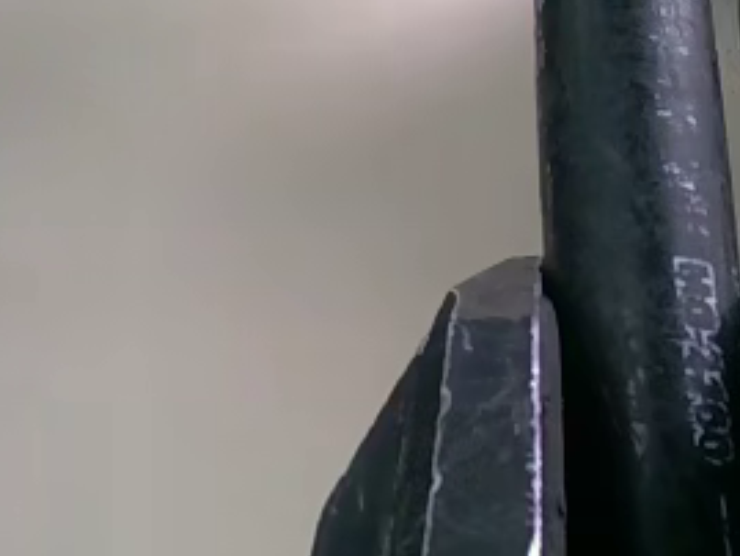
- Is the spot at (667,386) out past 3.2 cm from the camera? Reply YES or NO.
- YES.
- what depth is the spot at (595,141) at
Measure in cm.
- 9.3 cm.
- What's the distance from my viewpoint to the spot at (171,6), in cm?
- 26.2 cm.
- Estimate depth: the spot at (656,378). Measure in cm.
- 7.9 cm.
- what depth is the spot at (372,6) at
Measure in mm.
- 249 mm.
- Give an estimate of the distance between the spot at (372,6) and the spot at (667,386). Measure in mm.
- 186 mm.
